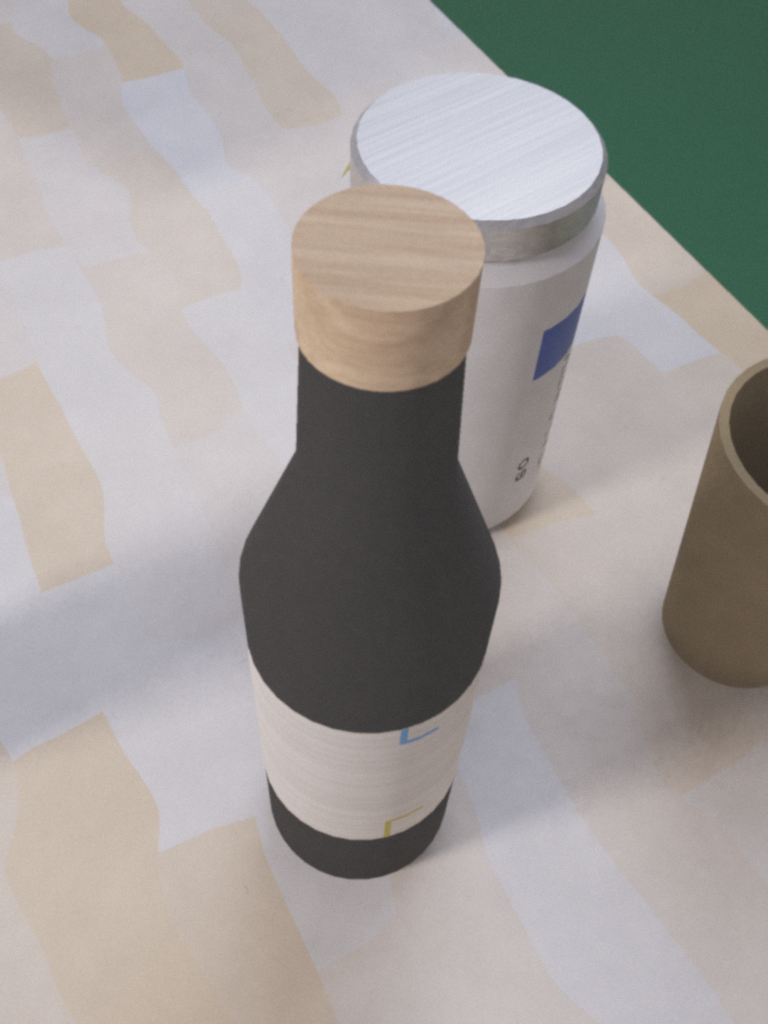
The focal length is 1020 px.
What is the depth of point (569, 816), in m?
0.342
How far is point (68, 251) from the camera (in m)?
0.497
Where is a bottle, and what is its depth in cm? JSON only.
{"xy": [372, 537], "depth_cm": 19.2}
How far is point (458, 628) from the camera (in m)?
0.215
